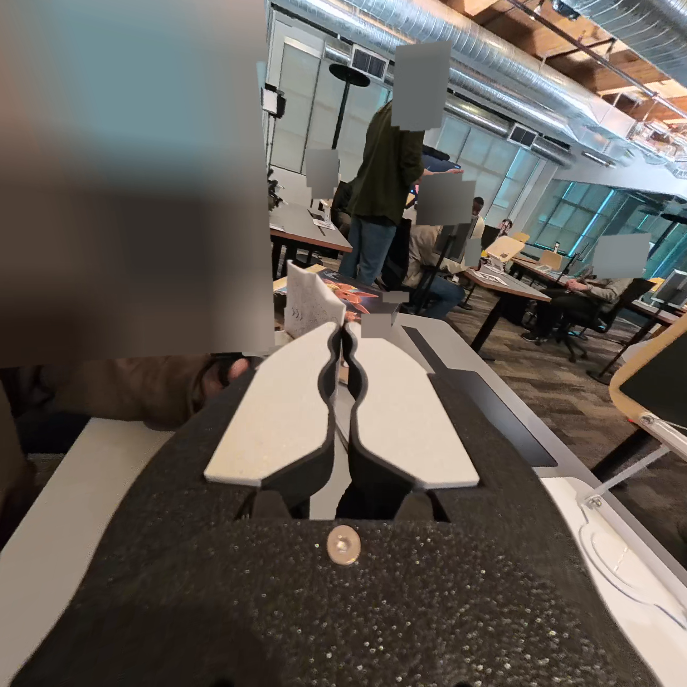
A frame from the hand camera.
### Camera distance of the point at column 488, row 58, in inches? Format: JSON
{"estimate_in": 147.6}

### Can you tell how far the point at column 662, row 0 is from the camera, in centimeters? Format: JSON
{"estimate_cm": 191.8}

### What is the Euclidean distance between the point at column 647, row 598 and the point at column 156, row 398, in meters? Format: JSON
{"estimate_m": 0.608}

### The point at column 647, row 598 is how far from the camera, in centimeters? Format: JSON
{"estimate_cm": 33.1}

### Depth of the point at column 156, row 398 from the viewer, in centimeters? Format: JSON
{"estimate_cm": 33.1}

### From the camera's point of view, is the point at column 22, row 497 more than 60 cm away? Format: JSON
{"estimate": false}

